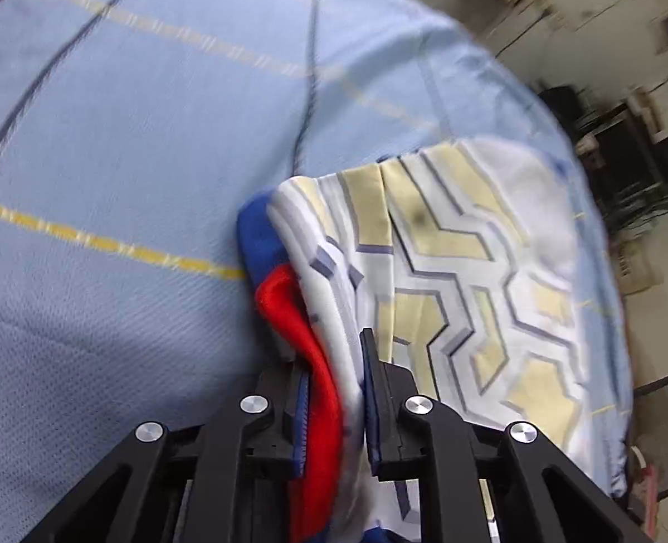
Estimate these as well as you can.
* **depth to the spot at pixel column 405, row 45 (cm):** 31.7
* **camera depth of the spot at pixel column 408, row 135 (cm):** 26.0
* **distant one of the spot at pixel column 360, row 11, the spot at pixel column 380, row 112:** spot at pixel column 360, row 11
